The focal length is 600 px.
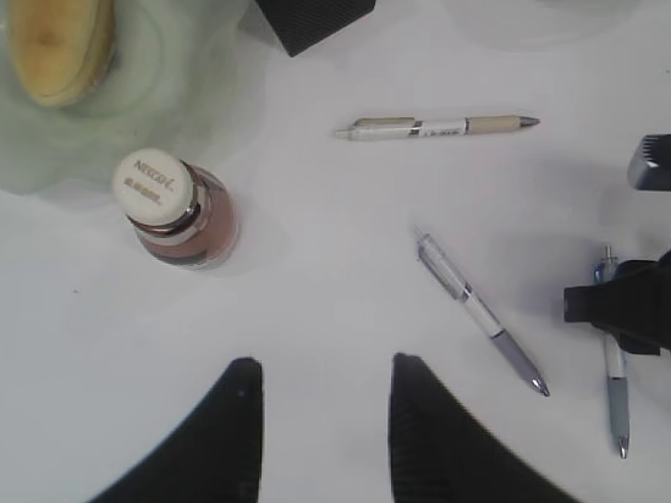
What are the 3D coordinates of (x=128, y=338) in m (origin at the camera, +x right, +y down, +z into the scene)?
(-0.139, 0.059, 0.404)

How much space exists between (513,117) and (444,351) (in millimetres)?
173

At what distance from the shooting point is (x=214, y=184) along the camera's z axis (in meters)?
0.32

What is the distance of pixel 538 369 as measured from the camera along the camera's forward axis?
1.409 ft

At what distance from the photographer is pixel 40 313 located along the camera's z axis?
399 mm

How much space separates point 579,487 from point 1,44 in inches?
19.65

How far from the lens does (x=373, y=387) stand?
0.42 m

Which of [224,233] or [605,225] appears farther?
[605,225]

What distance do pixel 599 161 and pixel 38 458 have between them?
43.8cm

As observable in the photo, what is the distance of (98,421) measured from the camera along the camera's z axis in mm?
397

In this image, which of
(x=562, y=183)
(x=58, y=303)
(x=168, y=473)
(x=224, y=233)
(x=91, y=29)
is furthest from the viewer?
(x=562, y=183)

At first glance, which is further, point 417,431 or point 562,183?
point 562,183

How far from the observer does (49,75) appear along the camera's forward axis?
13.85 inches

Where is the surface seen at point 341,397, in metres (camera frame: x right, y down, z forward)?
(0.004, 0.100, 0.414)

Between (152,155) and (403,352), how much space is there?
0.24 meters

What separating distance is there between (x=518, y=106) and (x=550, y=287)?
0.13 metres

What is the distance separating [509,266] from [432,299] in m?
0.06

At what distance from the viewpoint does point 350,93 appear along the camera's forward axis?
0.43 meters

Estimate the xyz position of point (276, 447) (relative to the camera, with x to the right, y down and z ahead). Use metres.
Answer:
(-0.040, 0.132, 0.407)

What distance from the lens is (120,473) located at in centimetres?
39.7

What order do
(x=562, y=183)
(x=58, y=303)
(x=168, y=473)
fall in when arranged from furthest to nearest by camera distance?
(x=562, y=183), (x=58, y=303), (x=168, y=473)

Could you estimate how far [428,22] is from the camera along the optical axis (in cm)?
44.2

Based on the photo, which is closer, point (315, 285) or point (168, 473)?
point (168, 473)
